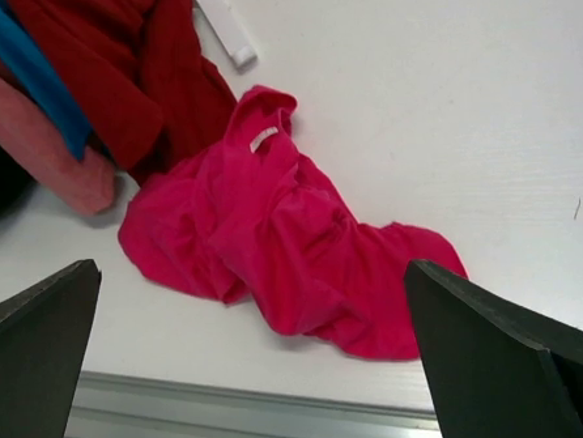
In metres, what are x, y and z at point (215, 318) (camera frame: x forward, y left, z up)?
(0.516, 0.077, -0.099)

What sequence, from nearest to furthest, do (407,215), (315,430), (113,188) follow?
(315,430) < (407,215) < (113,188)

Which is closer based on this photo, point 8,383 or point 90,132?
point 8,383

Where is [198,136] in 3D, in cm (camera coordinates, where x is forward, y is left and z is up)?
(59.1, 10.9, 9.6)

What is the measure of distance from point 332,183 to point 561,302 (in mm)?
227

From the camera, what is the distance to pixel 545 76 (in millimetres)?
513

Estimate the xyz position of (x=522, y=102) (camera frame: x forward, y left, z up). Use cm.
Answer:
(51.0, -22.5, 11.4)

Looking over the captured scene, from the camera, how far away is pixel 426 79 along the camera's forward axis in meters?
0.551

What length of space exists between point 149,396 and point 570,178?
441 mm

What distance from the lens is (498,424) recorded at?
0.324 feet

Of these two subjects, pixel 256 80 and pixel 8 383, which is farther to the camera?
pixel 256 80

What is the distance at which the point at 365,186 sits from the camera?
0.522 m

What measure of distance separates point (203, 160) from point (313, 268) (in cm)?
19.0

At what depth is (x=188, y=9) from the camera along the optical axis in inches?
25.70

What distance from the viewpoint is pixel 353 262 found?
459 millimetres

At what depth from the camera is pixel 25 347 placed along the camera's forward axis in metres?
0.100

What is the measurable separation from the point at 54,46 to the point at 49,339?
403 mm

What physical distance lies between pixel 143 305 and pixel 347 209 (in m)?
0.239

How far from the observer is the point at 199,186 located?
517 millimetres

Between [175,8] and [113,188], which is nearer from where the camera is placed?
[113,188]

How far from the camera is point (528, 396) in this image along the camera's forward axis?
88mm

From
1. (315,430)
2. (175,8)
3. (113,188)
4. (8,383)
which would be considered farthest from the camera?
(175,8)
